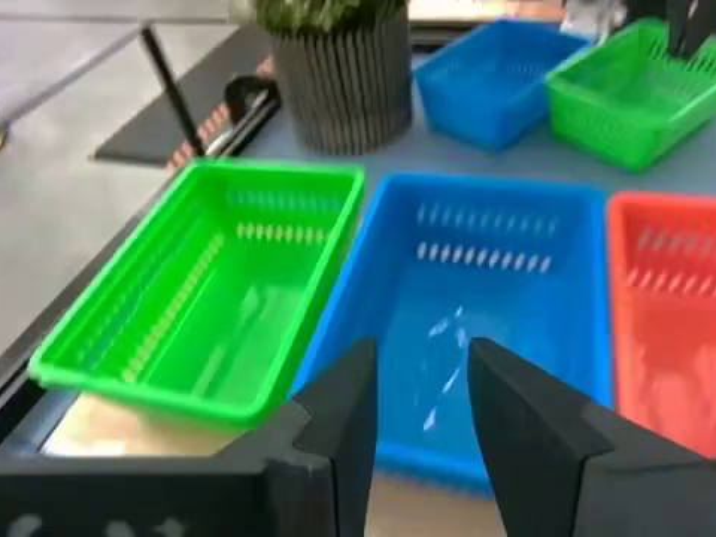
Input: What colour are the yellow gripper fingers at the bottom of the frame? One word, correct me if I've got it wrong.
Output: Black
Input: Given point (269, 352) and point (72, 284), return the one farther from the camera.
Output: point (72, 284)
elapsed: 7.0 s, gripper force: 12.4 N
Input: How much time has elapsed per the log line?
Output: 7.0 s elapsed
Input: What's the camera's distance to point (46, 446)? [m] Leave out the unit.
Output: 0.258
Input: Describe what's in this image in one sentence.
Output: A dark two-fingered gripper is over several green, blue and red plastic baskets, with a potted plant in a ribbed grey pot behind them.
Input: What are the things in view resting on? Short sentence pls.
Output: They are on a table-like surface that looks grey toward the back and light tan near the gripper.
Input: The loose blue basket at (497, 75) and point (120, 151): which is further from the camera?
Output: point (120, 151)
